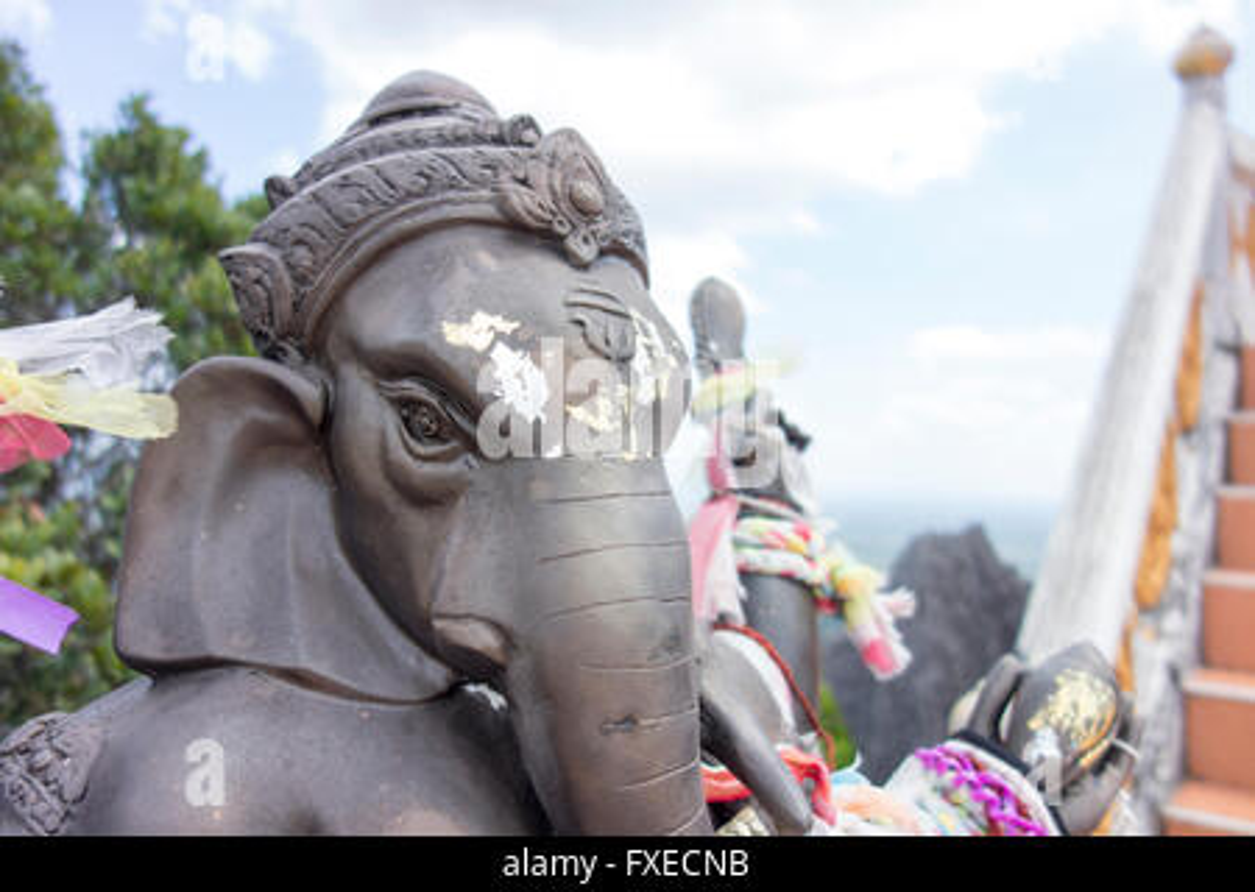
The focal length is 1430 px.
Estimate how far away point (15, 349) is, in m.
1.004
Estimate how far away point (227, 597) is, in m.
1.020
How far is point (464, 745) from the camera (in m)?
1.037
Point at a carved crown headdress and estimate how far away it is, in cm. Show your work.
Pixel: (411, 196)
Edges: (221, 257), (589, 151)
Apparent size = √((589 − 221)² + (257 − 151)²) = 383 px
Actual size ≈ 28.0 cm
Depth = focal length × actual size / apparent size = 1430 × 28.0 / 383 = 104.5 cm
